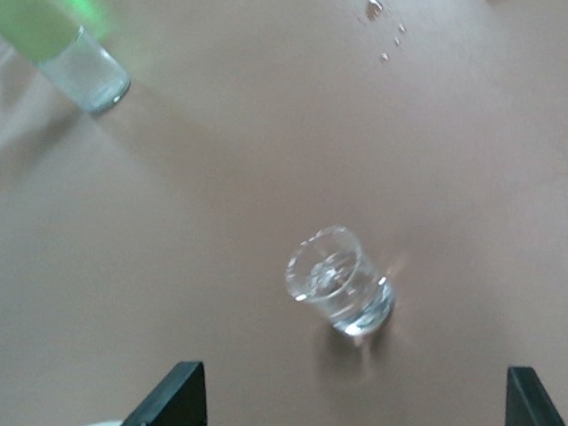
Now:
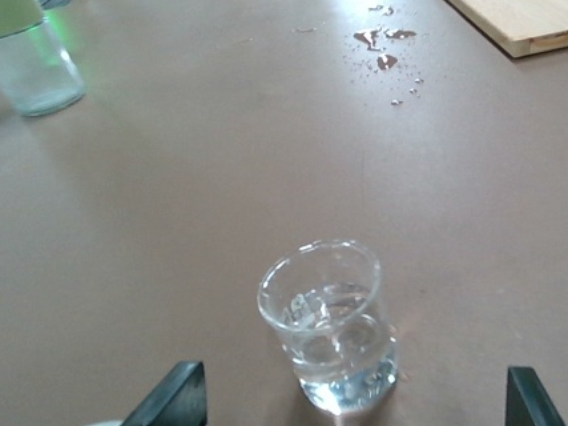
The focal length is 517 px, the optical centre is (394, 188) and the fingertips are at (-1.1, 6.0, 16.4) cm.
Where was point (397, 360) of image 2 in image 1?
[391, 292]
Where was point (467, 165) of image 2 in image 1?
[442, 118]
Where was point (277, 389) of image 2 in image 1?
[317, 321]
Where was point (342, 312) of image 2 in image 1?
[345, 272]
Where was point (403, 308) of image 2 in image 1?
[394, 252]
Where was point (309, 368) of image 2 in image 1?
[328, 313]
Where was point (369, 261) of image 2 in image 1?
[353, 239]
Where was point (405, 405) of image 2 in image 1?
[400, 324]
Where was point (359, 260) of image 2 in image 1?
[348, 238]
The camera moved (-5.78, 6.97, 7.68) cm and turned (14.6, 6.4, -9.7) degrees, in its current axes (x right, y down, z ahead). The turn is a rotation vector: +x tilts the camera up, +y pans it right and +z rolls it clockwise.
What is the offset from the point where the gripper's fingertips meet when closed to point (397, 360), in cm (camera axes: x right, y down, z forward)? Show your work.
Match in image 1: (391, 292)
Lens distortion: small
Without the rotation = (391, 292) rotated by (-14.6, -6.4, 9.7) degrees = (299, 434)
Shift in x = 299 - 397 = -98 px
Pixels from centre = 299 - 394 = -95 px
Depth = (focal length * move right - pixels from centre * move ahead) / shift = (517 * (-5.78) - (-95) * 7.68) / (-98) = (-2988.26 - (-729.6)) / (-98) = -2258.66 / (-98) = 23.0 cm
Right of the camera = (x - centre x) * depth / focal length = (397 - 394) * 23.0 / 517 = 0.1 cm
Down from the camera = (y - centre y) * depth / focal length = (360 - 188) * 23.0 / 517 = 7.7 cm
From the fingertips = (right, down, depth) - fingertips = (0.1, 7.7, 23.0) - (-1.1, 6.0, 16.4) = (1.2, 1.7, 6.6) cm
If I closed now, would that point be between the fingertips? no
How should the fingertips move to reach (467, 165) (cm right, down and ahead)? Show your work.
Match in image 1: (442, 118)
Lens distortion: small
Without the rotation = (442, 118) rotated by (-14.6, -6.4, 9.7) degrees = (384, 254)
Shift in y = 254 - 165 = 89 px
Pixels from centre = 254 - 188 = 66 px
Depth = (focal length * move down - pixels from centre * move ahead) / shift = (517 * 6.97 - 66 * 7.68) / 89 = (3603.49 - 506.88) / 89 = 3096.61 / 89 = 34.8 cm
Right of the camera = (x - centre x) * depth / focal length = (467 - 394) * 34.8 / 517 = 4.9 cm
Down from the camera = (y - centre y) * depth / focal length = (165 - 188) * 34.8 / 517 = -1.5 cm
From the fingertips = (right, down, depth) - fingertips = (4.9, -1.5, 34.8) - (-1.1, 6.0, 16.4) = (6.0, -7.5, 18.4) cm
If I closed now, would that point be between the fingertips? no
